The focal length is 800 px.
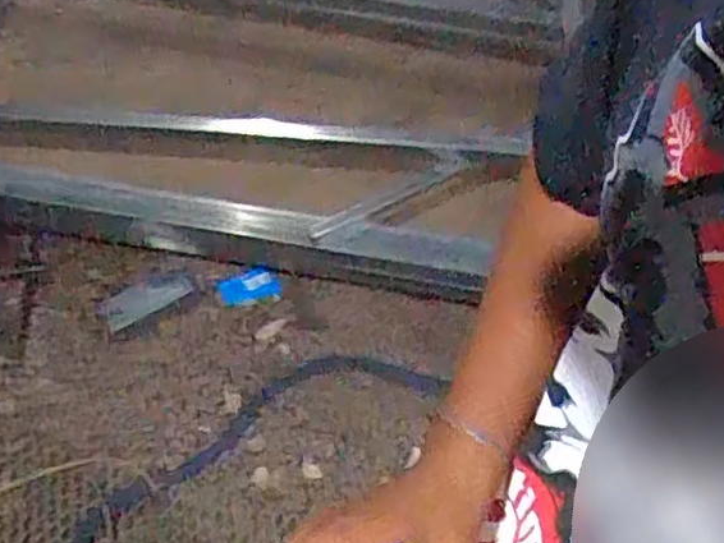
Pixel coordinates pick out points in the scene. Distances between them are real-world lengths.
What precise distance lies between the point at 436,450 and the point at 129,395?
118.0cm

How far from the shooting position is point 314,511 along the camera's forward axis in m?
1.412

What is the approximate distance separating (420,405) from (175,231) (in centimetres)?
55.5

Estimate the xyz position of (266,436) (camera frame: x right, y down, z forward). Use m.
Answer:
(-0.174, 0.302, 1.459)

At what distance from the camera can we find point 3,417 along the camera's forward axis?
4.762 feet

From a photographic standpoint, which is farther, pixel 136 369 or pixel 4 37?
pixel 4 37

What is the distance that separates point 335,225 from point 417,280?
18.8 centimetres

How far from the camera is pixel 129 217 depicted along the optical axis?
145.8 cm

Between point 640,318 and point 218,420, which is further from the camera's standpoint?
point 218,420

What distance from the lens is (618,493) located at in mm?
317

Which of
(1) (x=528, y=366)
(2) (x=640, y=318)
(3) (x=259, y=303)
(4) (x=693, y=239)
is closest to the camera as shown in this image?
(4) (x=693, y=239)

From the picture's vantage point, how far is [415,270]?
4.847ft

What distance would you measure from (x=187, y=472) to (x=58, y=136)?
659 millimetres

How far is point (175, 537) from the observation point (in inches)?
53.62

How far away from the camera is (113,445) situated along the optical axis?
143.6cm

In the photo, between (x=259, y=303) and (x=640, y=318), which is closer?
(x=640, y=318)

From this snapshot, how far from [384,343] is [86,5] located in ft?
2.813

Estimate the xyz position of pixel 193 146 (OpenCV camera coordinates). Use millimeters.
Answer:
(-325, -242, 1566)

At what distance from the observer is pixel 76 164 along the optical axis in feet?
5.041

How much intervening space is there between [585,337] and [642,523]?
74mm

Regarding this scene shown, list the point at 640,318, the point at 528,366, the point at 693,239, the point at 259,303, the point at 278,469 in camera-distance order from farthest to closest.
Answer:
1. the point at 259,303
2. the point at 278,469
3. the point at 528,366
4. the point at 640,318
5. the point at 693,239

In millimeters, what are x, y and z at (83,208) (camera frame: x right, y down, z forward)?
(-492, -110, 1432)

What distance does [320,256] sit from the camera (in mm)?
1589
